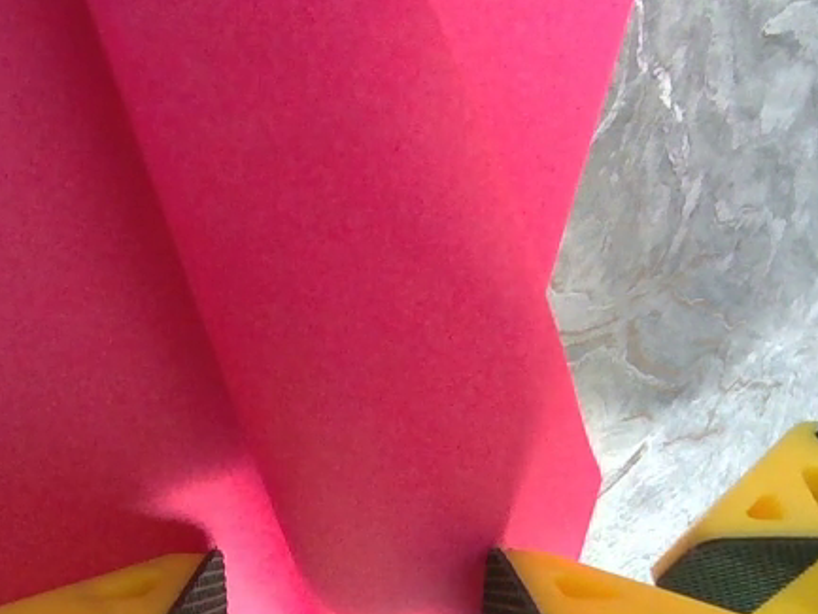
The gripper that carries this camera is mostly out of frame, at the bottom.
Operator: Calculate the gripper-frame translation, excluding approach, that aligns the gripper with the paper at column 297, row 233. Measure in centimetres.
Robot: 0.6 centimetres to the left / 4.7 centimetres up
